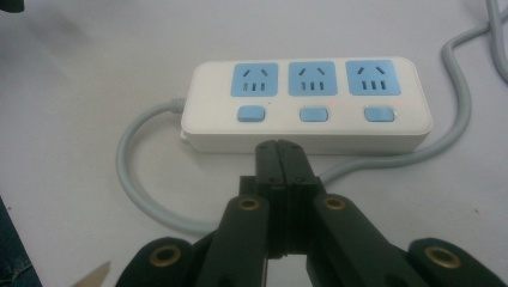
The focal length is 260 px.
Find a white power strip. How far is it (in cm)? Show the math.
Location: (339, 104)
Edges: (186, 105), (427, 105)
Span in the image = 427 - 186 = 241 px
Real span ≈ 16.3 cm
Distance = focal length * real span / span in the image = 260 * 16.3 / 241 = 17.6 cm
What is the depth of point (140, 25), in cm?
29.2
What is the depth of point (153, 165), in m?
0.199
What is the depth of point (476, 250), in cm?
15.0
